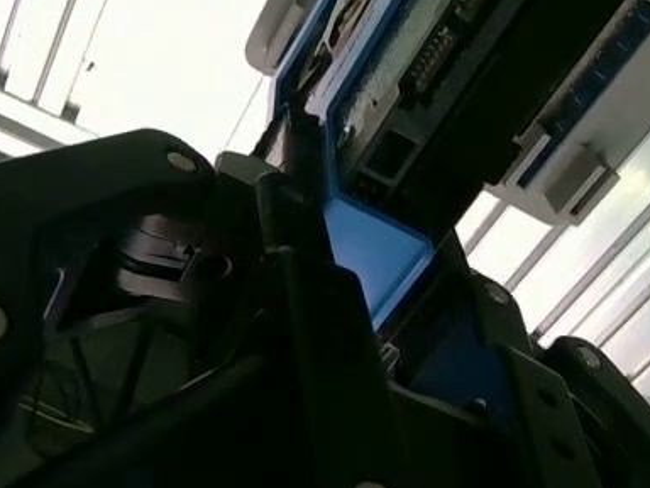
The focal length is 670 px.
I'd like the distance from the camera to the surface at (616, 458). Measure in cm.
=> 10 centimeters
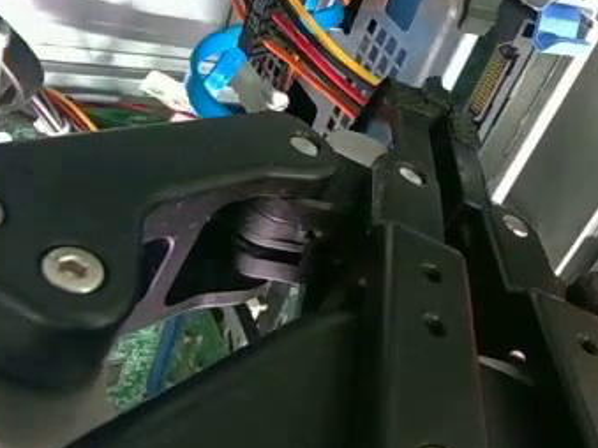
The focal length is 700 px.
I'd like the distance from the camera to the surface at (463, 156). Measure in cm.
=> 14 centimeters
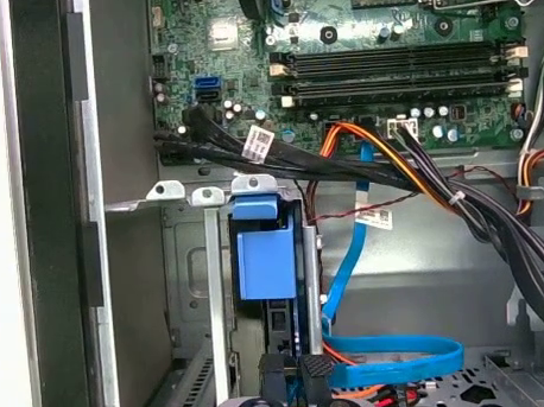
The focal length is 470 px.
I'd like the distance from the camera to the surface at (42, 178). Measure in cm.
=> 17 centimeters
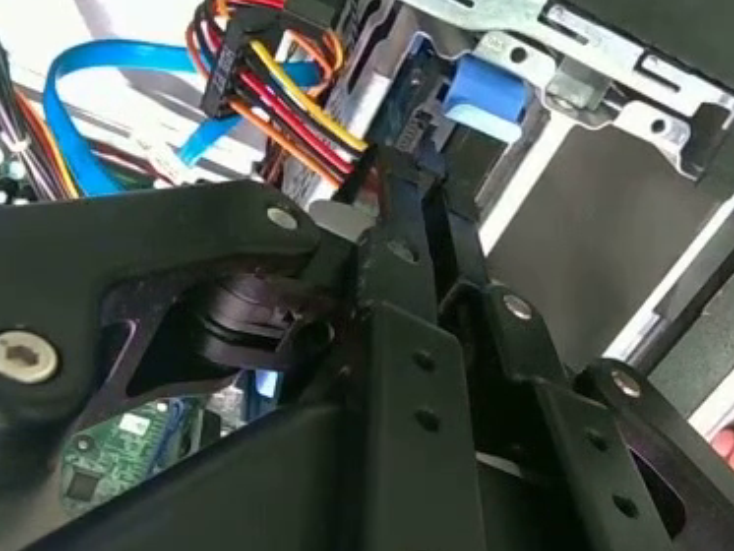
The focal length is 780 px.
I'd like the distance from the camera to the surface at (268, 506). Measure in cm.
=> 7 centimeters
